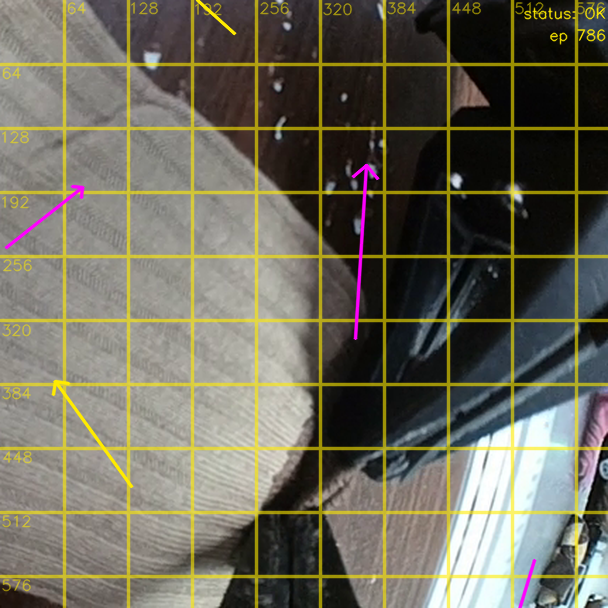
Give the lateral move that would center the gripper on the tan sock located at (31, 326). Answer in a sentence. It's 3.6 cm left.
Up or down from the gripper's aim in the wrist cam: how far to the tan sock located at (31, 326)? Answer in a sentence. You need 5.6 cm up.
